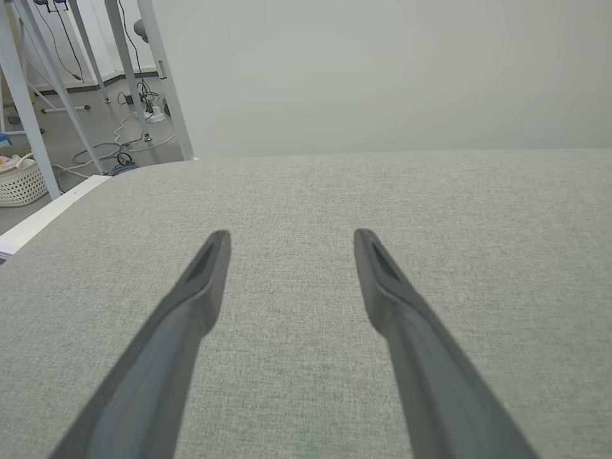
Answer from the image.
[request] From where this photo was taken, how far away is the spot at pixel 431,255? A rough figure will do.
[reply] Approximately 25cm.
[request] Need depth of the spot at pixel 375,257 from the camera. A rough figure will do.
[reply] Approximately 9cm.
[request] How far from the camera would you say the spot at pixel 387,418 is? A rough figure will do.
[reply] Approximately 17cm.
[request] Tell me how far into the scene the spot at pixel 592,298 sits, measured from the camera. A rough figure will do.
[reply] Approximately 21cm.
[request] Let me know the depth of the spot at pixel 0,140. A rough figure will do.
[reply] Approximately 114cm.
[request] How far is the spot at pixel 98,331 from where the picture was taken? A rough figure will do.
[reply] Approximately 21cm.
